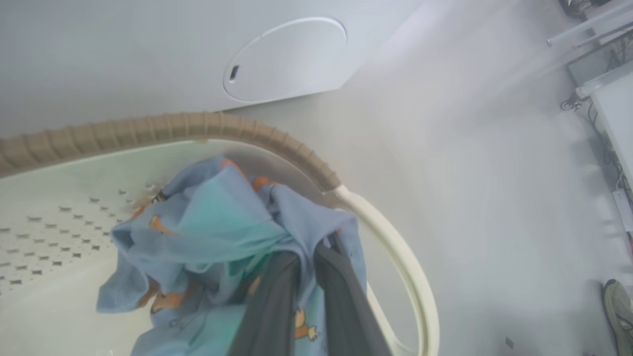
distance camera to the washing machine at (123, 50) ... 12 centimeters.
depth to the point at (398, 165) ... 38 centimeters.
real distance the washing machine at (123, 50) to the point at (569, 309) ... 84 centimeters.
